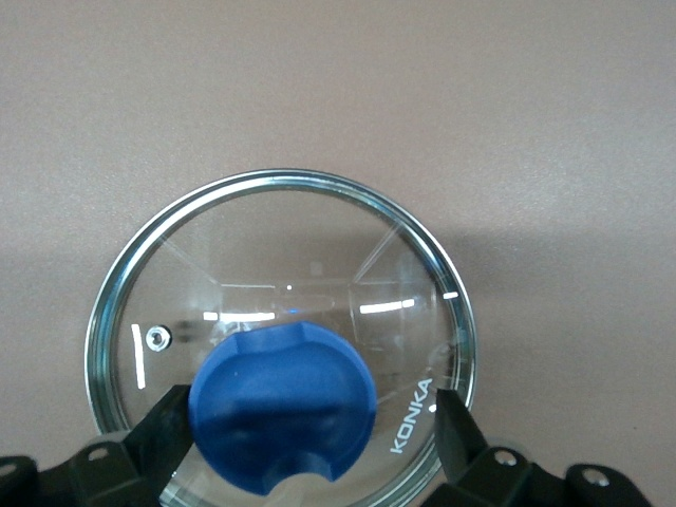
how much do we translate the arm in the plane normal to the approach direction to target the blue knob @ [282, 406]
In centimeters, please. Answer: 0.9 left and 1.7 up
